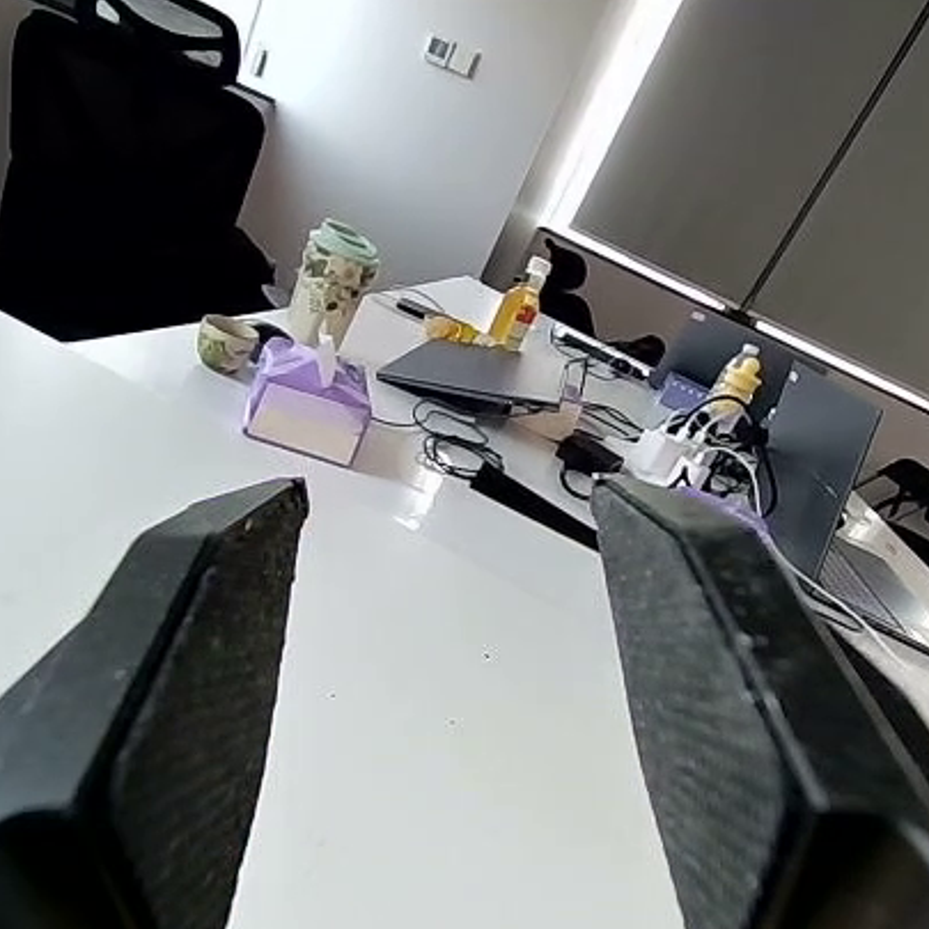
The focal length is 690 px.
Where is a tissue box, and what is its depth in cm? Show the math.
Position in the image: (313, 416)
Endpoints: (254, 384), (370, 420)
Apparent span = √((370 - 254)² + (420 - 384)²) = 121 px
Actual span ≈ 10.0 cm
Depth = focal length × actual span / apparent span = 690 × 10.0 / 121 = 57.0 cm
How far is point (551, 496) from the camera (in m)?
0.758
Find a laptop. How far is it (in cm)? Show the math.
Position in the image: (466, 377)
Endpoints: (380, 370), (560, 387)
Apparent span = √((560 - 380)² + (387 - 370)²) = 181 px
Actual span ≈ 23.7 cm
Depth = focal length × actual span / apparent span = 690 × 23.7 / 181 = 90.3 cm
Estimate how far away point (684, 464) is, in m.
0.894
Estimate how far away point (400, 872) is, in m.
0.293
